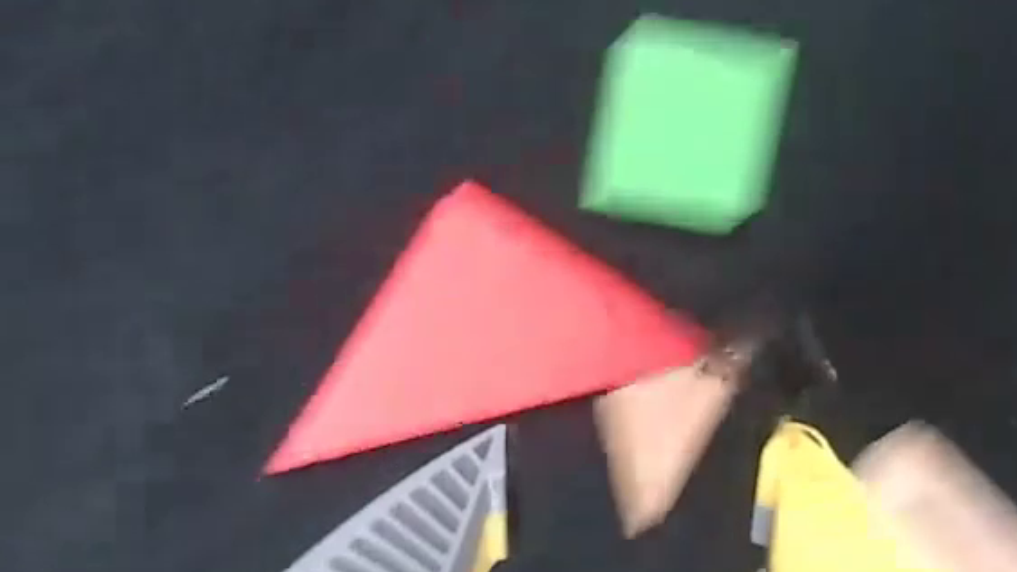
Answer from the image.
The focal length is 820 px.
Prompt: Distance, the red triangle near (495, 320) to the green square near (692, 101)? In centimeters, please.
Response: It's about 6.2 cm.

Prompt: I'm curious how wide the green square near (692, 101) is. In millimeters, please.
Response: 41 mm wide.

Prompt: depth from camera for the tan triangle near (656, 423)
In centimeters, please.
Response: It's roughly 18.1 cm from the lens.

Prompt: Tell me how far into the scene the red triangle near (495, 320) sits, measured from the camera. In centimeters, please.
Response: Somewhere near 17.1 cm.

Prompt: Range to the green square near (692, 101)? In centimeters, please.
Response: Roughly 17.4 cm.

